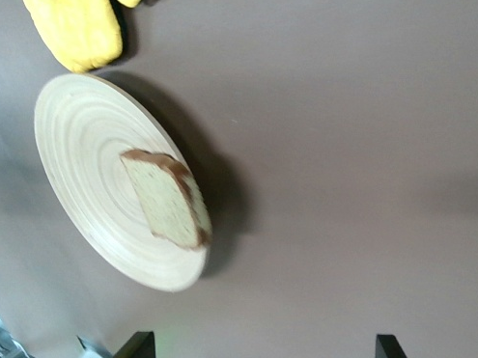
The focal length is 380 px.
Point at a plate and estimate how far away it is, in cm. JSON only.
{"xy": [90, 122], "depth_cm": 46.0}
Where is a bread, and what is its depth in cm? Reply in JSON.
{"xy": [165, 185], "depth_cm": 38.3}
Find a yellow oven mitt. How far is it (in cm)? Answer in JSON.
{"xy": [69, 4], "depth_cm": 35.7}
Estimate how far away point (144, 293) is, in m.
0.66
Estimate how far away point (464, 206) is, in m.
0.30
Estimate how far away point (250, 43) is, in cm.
32.7
